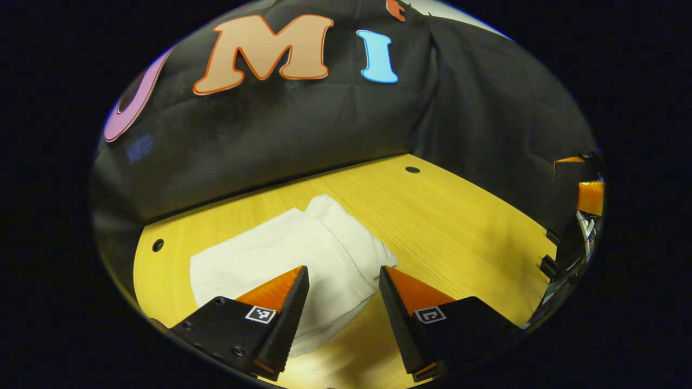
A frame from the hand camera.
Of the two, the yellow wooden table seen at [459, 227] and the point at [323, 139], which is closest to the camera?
yellow wooden table seen at [459, 227]
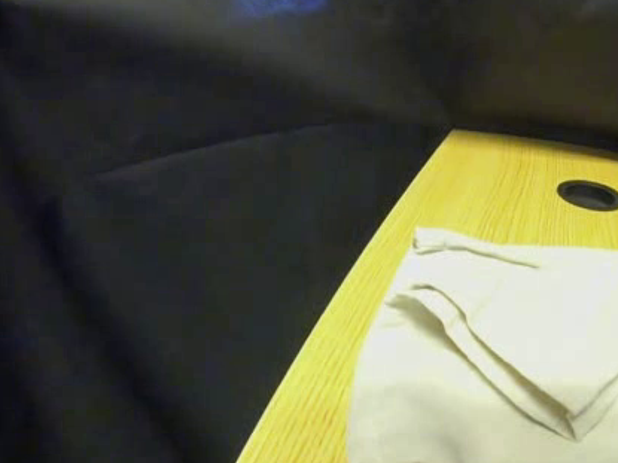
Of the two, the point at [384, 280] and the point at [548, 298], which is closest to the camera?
point at [548, 298]
